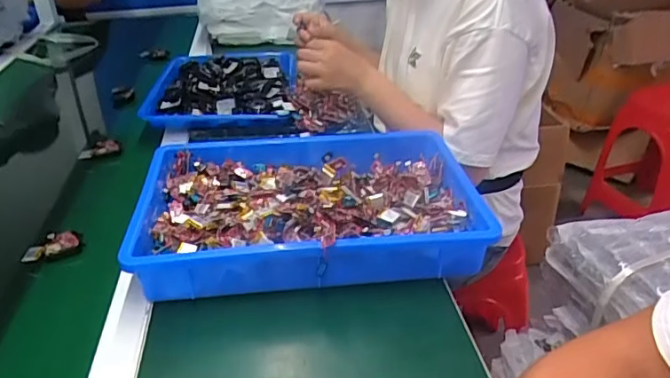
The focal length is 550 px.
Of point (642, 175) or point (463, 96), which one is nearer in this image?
point (463, 96)

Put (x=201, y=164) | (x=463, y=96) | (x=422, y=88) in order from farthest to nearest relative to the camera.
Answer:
1. (x=422, y=88)
2. (x=463, y=96)
3. (x=201, y=164)

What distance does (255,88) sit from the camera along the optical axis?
3.076 feet

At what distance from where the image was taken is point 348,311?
537 millimetres

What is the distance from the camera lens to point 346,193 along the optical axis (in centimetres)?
60.3

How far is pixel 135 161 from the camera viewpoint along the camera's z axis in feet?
2.776

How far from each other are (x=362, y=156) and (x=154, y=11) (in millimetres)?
1663

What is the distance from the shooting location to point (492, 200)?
37.11 inches

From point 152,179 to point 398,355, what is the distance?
0.371 m

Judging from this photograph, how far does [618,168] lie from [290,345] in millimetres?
1731

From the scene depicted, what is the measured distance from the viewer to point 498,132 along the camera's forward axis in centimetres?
82.8

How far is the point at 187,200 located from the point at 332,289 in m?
0.210

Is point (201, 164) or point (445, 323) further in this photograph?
point (201, 164)

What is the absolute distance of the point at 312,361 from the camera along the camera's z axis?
48.2cm

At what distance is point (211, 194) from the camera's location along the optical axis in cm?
62.3

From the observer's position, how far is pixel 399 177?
64.4cm

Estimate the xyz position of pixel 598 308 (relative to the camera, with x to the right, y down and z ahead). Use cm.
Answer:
(33.9, 15.3, 70.5)

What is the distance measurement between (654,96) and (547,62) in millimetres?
1022

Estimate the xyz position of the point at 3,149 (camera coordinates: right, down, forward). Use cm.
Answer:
(-78.7, -9.4, 129.3)

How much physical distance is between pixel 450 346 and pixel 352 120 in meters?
0.487

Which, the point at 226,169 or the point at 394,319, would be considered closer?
the point at 394,319

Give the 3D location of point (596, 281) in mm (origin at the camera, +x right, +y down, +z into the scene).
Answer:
(339, 120, 711)

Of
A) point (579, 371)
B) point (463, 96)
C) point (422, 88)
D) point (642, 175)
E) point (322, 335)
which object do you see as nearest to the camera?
point (579, 371)
